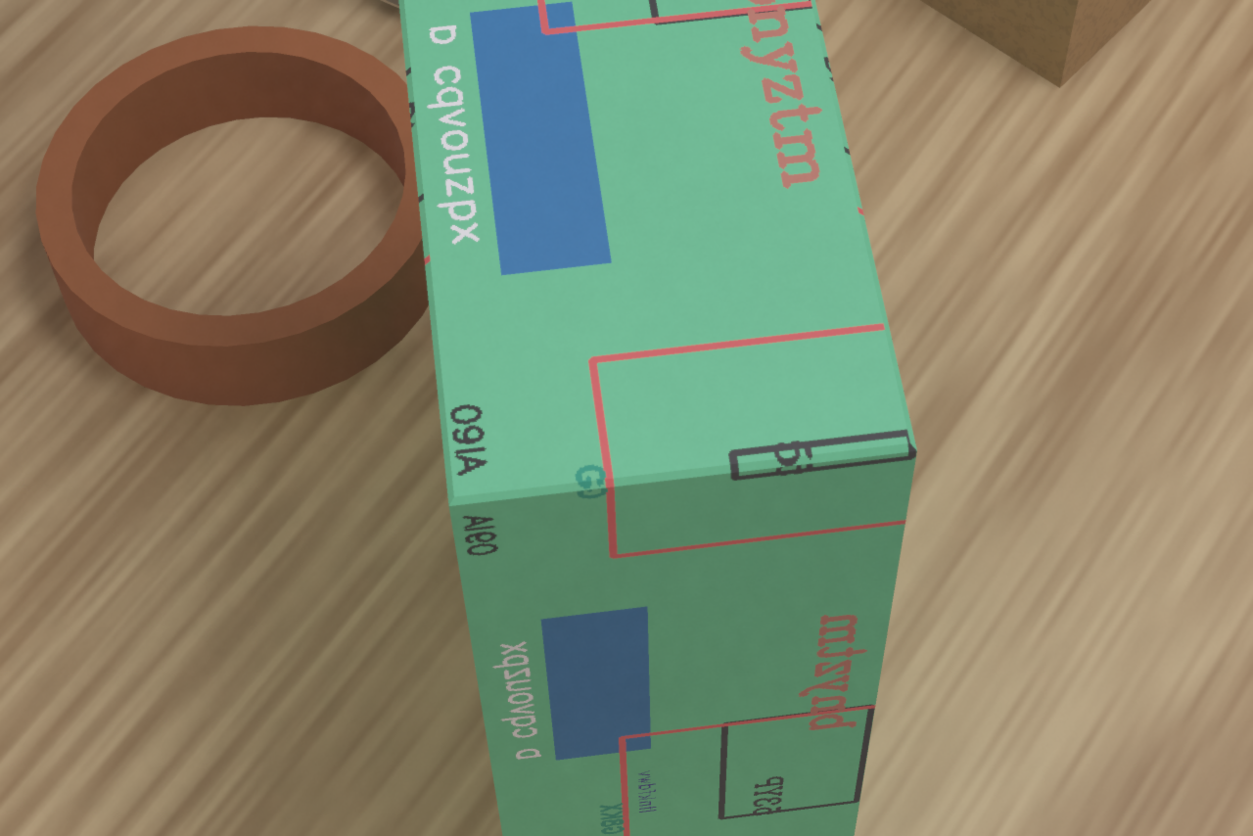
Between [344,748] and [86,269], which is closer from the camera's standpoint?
[344,748]

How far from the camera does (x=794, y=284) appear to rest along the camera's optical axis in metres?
0.31

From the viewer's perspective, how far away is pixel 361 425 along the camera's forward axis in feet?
1.73

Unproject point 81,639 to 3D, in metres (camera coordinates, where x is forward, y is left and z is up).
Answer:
(0.500, 0.116, -0.047)

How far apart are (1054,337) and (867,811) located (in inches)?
4.94

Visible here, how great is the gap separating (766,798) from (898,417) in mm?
108

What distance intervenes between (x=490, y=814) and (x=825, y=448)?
200mm

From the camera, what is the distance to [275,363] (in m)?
0.52

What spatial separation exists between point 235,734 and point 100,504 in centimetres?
6.6

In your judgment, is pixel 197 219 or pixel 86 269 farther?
pixel 197 219

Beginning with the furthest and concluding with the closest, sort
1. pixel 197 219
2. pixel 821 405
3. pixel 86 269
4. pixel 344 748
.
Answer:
pixel 197 219 → pixel 86 269 → pixel 344 748 → pixel 821 405

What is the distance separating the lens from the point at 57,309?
1.792ft

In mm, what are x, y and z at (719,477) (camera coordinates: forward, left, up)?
(300, -12, -8)

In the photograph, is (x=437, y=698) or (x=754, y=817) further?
(x=437, y=698)

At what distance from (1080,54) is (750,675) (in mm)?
273

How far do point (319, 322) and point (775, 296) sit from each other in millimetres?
219

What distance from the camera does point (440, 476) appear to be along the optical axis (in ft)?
1.71

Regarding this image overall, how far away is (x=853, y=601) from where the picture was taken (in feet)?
1.09

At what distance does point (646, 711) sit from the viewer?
35.5 cm

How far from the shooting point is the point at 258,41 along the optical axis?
55.7cm

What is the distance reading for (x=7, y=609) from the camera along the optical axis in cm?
50.4

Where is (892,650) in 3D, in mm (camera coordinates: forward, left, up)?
(495, -56, -49)

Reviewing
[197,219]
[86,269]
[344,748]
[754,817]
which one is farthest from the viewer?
[197,219]
